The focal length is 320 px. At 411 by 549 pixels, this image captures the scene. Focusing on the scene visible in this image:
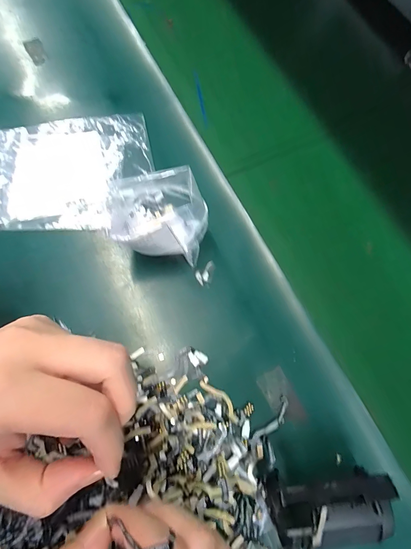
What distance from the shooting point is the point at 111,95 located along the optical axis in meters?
0.320

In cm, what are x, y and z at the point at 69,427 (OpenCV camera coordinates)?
(-5.6, 6.3, 13.0)

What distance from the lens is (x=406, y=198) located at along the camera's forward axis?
524 mm

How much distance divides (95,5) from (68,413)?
41.5cm

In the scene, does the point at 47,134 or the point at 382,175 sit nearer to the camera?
the point at 47,134

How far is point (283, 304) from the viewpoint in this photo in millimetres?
253

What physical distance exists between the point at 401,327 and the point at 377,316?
0.041 meters

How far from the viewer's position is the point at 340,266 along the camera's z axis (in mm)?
594

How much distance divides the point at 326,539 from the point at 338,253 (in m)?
0.485

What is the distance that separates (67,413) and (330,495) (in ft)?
0.512

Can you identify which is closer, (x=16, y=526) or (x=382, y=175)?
(x=16, y=526)

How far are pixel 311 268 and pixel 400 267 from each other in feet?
0.486

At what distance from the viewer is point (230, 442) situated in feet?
0.733

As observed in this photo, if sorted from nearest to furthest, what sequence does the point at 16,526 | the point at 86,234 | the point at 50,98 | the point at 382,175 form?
the point at 16,526, the point at 86,234, the point at 50,98, the point at 382,175

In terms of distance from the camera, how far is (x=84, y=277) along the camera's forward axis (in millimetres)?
264

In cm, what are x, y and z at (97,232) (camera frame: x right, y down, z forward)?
(-9.3, -3.6, 27.2)

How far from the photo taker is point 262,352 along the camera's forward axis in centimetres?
25.0

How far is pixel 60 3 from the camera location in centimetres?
35.0

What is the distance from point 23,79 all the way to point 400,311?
2.040 ft

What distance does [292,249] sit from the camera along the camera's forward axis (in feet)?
2.056

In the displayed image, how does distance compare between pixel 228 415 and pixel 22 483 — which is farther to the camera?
pixel 228 415

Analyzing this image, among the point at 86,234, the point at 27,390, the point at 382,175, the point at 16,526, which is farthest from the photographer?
the point at 382,175

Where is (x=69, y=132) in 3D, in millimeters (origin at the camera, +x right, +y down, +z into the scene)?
(-129, -134, 299)
